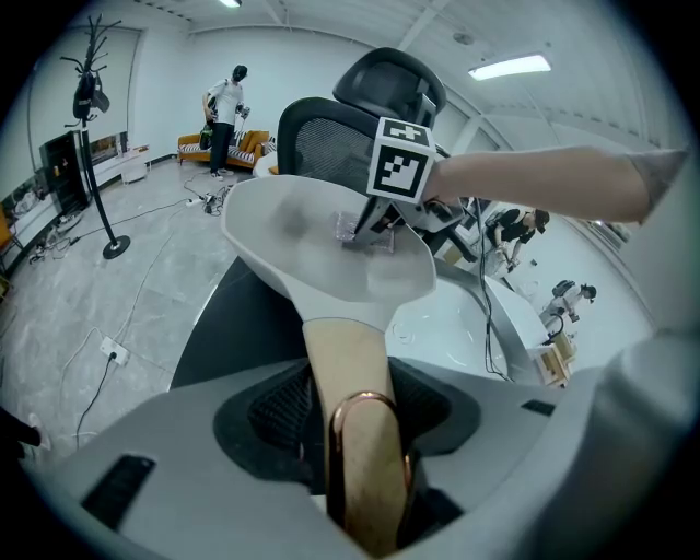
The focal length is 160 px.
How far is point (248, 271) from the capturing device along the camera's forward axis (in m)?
0.22

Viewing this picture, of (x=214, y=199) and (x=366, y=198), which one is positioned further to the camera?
(x=214, y=199)

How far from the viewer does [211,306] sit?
16.7 cm

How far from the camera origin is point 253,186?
0.665 feet

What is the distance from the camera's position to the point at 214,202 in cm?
145.8

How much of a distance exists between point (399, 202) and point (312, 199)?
18.8cm

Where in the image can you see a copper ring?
[366,408]

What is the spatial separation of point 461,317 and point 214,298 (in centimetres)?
49.4

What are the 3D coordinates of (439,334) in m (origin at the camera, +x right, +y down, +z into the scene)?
(0.185, 0.114, 0.305)

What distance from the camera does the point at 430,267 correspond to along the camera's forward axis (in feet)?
0.75

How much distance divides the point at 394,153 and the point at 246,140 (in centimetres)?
323.0

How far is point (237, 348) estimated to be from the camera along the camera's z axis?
151 millimetres

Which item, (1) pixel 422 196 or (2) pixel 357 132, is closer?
(1) pixel 422 196

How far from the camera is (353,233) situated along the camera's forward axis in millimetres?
303

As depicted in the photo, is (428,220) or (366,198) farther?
(366,198)

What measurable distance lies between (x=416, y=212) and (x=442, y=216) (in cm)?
5.7

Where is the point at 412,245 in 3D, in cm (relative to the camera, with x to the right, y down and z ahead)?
(11.1, -5.8, 27.3)

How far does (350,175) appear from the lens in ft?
1.28
